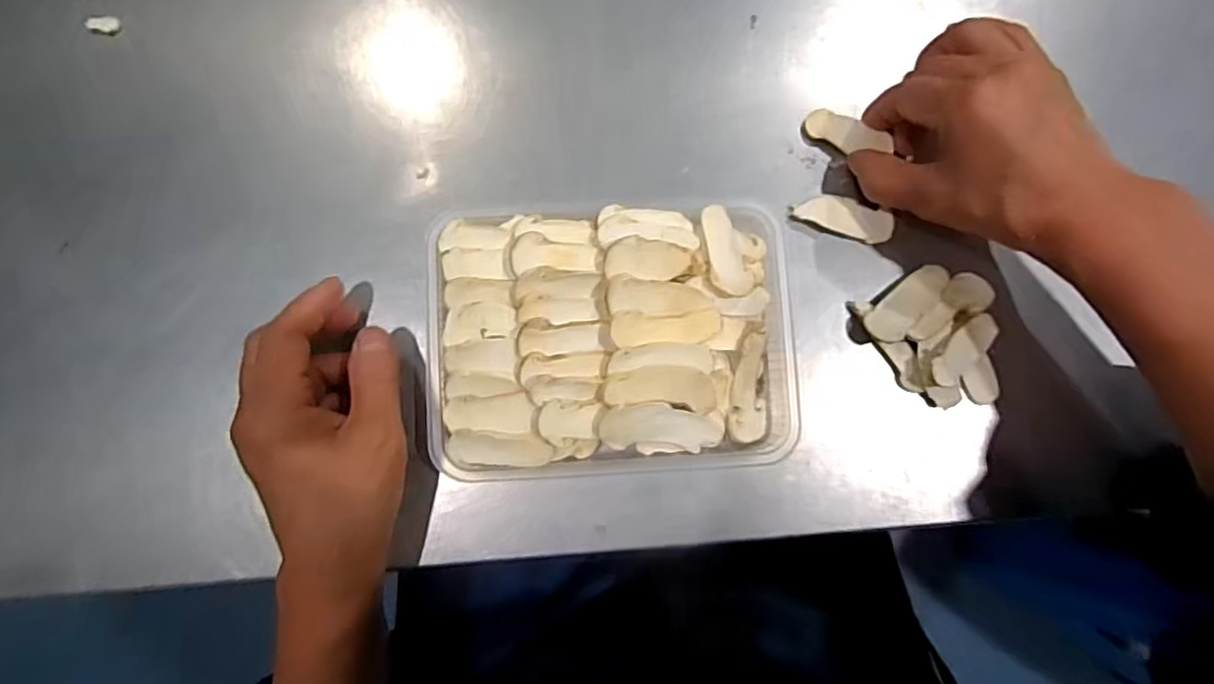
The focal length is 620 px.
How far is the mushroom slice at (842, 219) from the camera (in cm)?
33.8
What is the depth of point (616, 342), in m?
0.30
